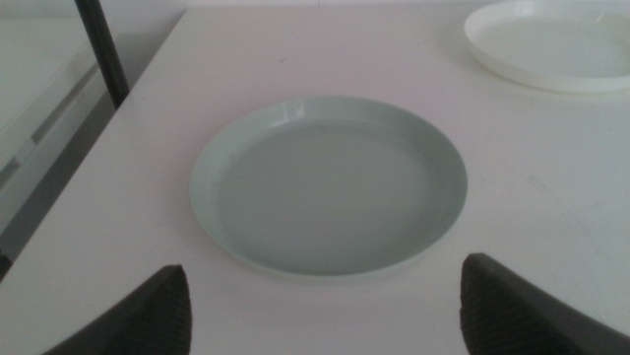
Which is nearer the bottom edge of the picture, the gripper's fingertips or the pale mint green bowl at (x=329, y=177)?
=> the gripper's fingertips
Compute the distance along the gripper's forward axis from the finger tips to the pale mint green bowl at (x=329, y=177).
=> approx. 21.0 centimetres
